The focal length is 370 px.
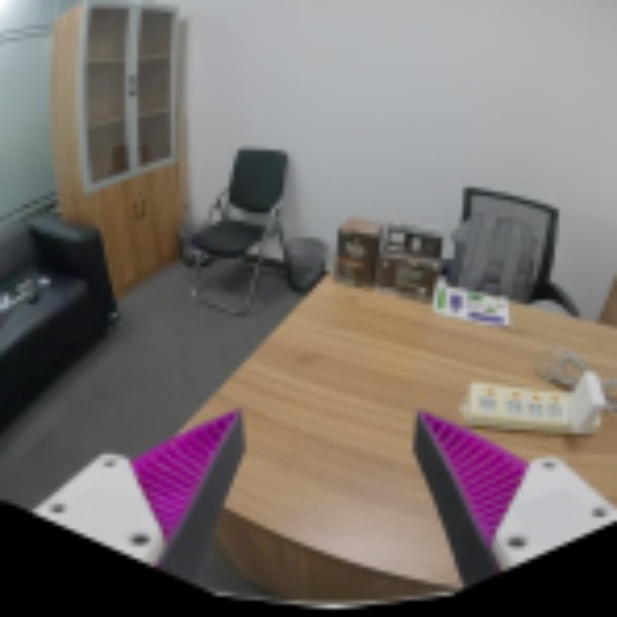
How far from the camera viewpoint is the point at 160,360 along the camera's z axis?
1709mm

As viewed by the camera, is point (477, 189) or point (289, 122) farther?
point (289, 122)

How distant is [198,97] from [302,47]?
80.1cm

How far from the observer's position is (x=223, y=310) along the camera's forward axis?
6.826ft

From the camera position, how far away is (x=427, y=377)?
64.3 cm

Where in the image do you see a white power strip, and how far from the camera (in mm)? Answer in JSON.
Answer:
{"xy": [527, 406], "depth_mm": 521}

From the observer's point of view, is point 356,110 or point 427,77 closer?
point 427,77

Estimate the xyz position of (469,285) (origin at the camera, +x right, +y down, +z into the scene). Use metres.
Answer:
(0.561, -0.074, 1.194)

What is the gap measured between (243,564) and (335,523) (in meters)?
0.428

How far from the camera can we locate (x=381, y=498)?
44.6 centimetres

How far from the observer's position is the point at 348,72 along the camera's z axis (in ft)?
5.306

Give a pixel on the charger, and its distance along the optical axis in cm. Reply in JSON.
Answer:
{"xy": [585, 406], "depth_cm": 43.6}

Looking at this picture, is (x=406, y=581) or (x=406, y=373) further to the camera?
(x=406, y=373)

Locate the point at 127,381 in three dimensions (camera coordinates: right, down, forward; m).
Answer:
(-0.869, 0.361, 1.570)

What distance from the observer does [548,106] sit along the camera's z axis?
50.56 inches

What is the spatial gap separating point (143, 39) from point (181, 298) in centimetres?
162.0

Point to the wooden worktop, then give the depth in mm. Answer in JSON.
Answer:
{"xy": [348, 377], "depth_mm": 648}

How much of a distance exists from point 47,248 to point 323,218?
162.7cm

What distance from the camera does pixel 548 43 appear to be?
1.101 metres

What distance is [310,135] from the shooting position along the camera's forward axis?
189.6cm
